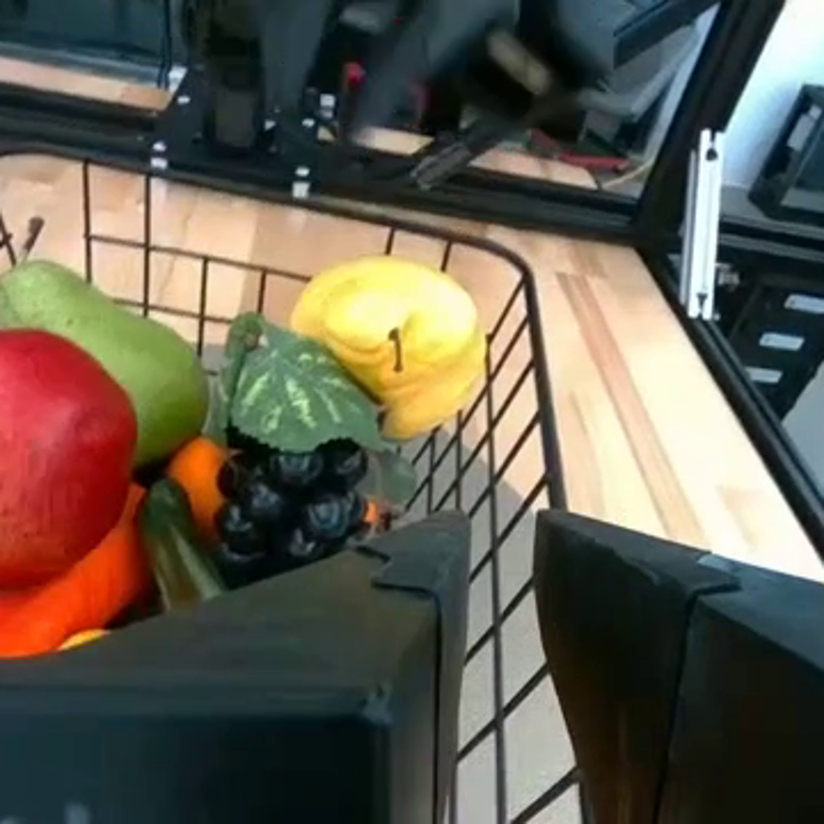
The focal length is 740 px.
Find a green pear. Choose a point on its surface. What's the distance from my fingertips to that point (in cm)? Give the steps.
Where the fingertips would meet: at (505, 549), depth: about 11.0 cm
Green pear: at (46, 298), depth: about 26.4 cm
Forward = object depth - fingertip depth = 26.4 - 11.0 = 15.4 cm
Right of the fingertips: about -15.0 cm
Down from the fingertips: about -6.2 cm
Distance = sqrt(forward^2 + right^2 + down^2) = sqrt(15.4^2 + (-15.0)^2 + (-6.2)^2) = 22.4 cm
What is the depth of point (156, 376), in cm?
26.5
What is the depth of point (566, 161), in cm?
78.6
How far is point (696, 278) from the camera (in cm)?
60.2
